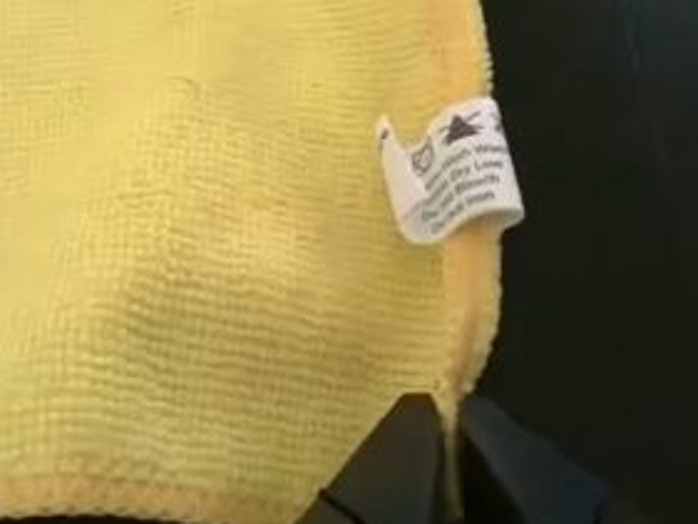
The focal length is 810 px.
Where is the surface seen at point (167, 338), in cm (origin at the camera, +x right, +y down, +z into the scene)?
(-2.6, 1.1, 11.4)

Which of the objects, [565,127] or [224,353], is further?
[565,127]

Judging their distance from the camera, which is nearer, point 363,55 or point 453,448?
point 453,448

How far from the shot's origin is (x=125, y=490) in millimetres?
107

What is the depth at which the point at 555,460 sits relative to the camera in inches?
3.21

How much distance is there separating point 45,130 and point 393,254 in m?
0.06

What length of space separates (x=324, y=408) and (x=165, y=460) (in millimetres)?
23

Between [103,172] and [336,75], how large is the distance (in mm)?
42

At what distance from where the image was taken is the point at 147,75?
13.8 centimetres

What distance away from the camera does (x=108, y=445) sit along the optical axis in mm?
108

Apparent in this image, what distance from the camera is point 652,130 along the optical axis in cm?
14.5

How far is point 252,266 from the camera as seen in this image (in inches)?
4.68

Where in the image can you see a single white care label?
(455, 175)

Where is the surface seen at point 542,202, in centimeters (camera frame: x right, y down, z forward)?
(3.3, -1.0, 13.7)

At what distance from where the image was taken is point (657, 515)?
4.48 inches

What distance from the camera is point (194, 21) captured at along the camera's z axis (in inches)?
5.66

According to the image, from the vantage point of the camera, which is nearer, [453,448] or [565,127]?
[453,448]
